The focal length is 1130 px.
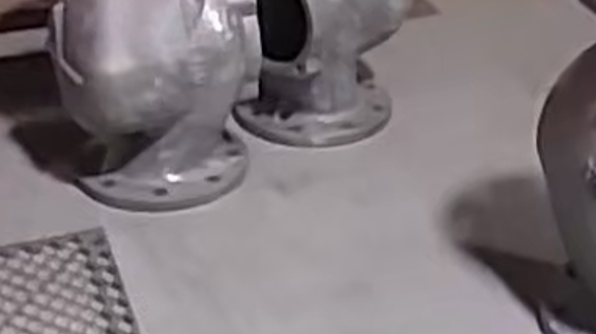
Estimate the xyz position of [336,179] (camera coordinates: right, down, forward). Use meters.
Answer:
(0.047, 0.015, 1.384)

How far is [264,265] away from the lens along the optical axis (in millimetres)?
1275

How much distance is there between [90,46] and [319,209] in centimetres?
32.6

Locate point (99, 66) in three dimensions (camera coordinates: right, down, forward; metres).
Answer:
(-0.217, -0.110, 1.242)

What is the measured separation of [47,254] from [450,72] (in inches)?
25.17

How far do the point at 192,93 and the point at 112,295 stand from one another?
0.253 metres

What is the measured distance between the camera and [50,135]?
1481 mm

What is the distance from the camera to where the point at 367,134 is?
1494mm

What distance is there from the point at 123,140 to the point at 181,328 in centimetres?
28.8

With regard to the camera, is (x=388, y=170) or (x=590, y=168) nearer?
(x=590, y=168)

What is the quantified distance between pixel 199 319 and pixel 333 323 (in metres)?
0.140

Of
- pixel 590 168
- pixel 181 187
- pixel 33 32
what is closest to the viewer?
pixel 590 168

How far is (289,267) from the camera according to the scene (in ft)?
4.160

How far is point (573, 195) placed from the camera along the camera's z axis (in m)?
1.031

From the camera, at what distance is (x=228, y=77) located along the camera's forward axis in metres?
1.292

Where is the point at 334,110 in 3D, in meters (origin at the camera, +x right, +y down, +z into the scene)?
(0.048, -0.074, 1.489)

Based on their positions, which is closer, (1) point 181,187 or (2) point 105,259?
(2) point 105,259

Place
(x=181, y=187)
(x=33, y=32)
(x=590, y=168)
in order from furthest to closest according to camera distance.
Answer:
1. (x=33, y=32)
2. (x=181, y=187)
3. (x=590, y=168)

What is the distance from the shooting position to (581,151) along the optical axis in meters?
1.024

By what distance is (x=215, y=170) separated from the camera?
137.2 centimetres

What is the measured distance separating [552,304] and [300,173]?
0.387 metres

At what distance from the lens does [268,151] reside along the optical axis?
1487 mm
